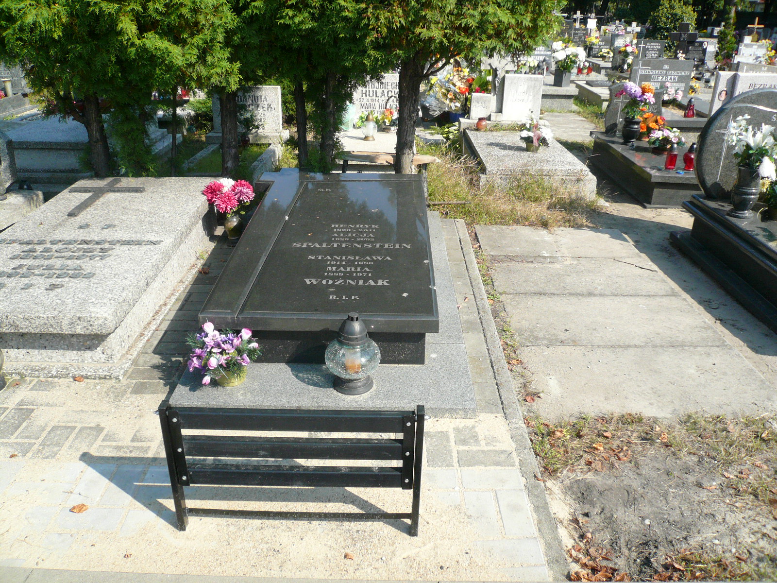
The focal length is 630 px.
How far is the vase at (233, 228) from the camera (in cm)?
438.1
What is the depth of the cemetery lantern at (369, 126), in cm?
605.7
